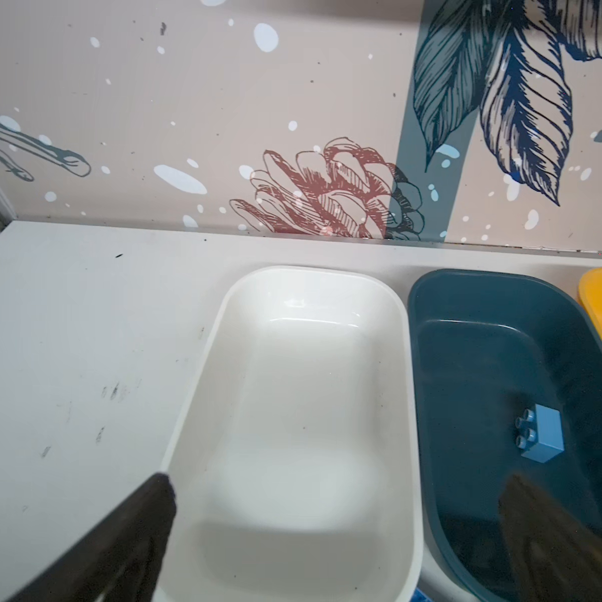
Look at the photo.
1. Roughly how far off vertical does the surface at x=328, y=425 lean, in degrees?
89
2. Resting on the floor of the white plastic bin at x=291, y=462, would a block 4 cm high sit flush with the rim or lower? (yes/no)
Yes.
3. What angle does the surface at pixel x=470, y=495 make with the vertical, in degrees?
87
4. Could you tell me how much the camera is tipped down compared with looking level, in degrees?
50
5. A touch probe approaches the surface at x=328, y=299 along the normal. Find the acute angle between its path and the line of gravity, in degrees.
80
